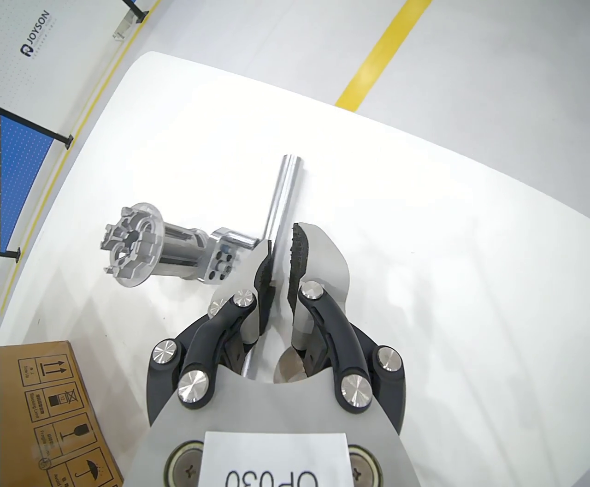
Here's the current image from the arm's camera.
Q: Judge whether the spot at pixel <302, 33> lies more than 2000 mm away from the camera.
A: No
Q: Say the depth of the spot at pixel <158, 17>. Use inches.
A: 67.1
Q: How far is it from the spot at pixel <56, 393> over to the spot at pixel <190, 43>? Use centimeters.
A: 192.8
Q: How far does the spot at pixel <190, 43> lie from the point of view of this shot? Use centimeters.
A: 141.5
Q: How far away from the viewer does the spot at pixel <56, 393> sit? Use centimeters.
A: 20.3
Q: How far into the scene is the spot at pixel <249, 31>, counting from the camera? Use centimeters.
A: 119.7
